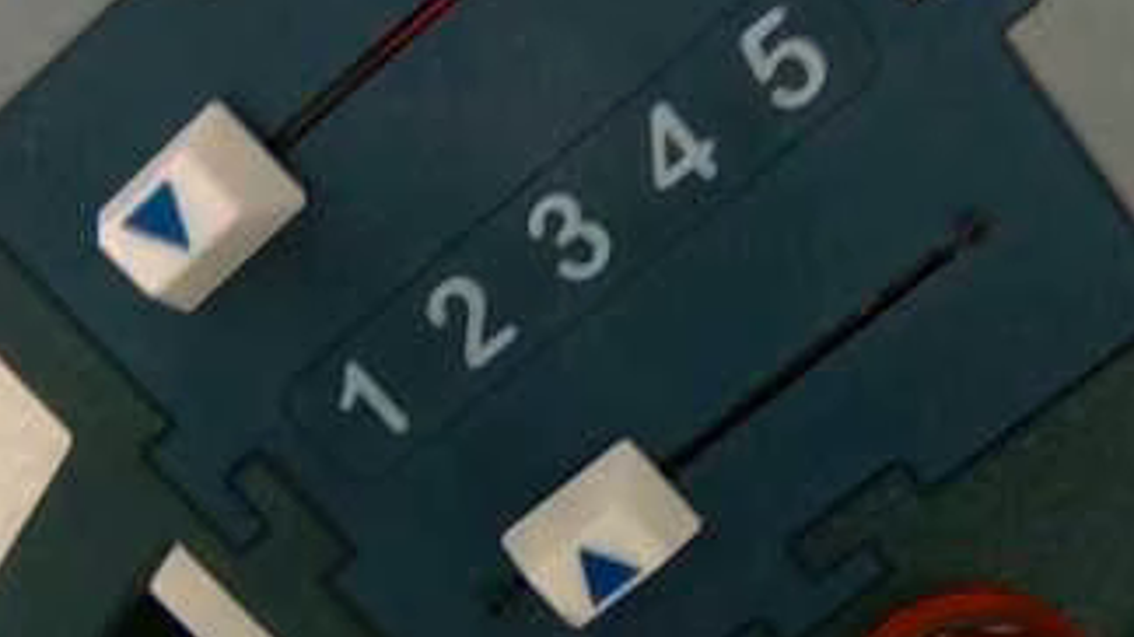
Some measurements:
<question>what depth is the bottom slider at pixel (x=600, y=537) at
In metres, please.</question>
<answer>0.165 metres</answer>
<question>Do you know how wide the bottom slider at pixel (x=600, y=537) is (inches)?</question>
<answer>0.8 inches</answer>
